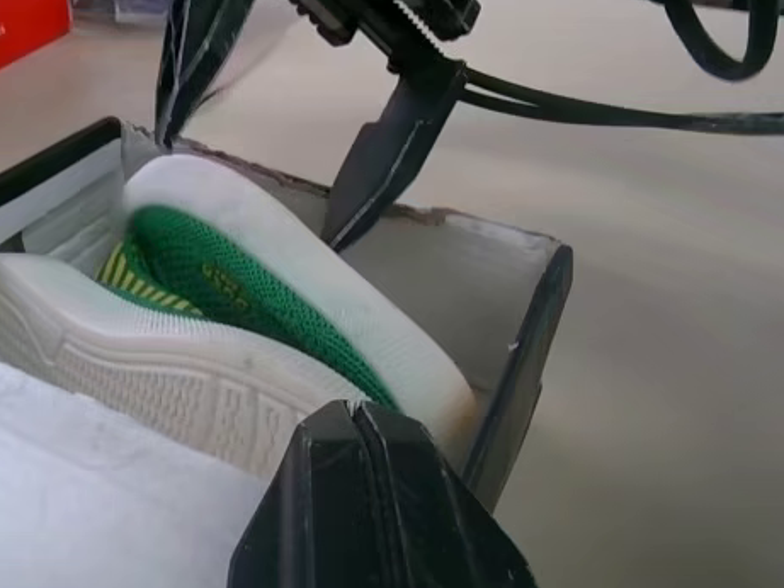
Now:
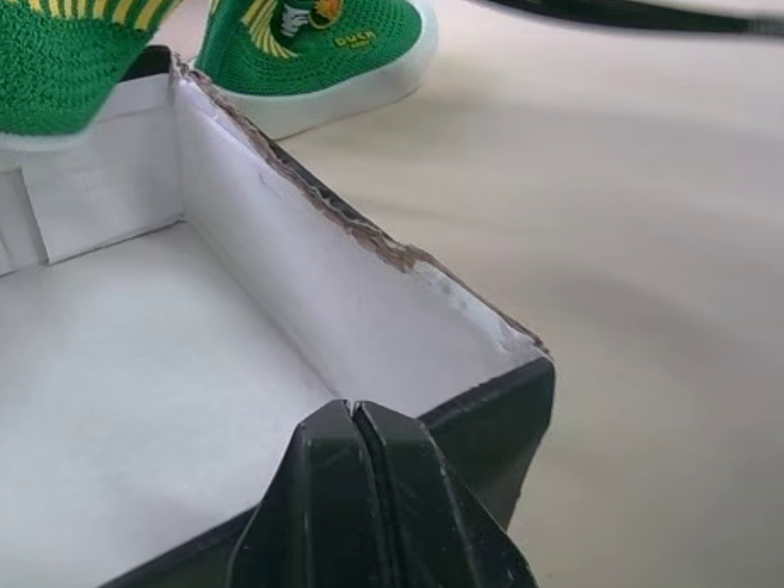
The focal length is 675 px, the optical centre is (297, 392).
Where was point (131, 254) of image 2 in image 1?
hidden
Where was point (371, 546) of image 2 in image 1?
on the gripper
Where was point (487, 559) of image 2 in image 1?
on the gripper
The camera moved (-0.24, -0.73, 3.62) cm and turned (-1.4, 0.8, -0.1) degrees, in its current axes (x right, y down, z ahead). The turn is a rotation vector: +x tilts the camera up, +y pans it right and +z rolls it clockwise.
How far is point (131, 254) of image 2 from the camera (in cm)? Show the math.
Same point in image 1: hidden, so can't triangulate
Depth ≈ 22.4 cm
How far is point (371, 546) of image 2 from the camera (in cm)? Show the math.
Same point in image 1: it moves with the camera, so can't triangulate
Depth ≈ 6.2 cm
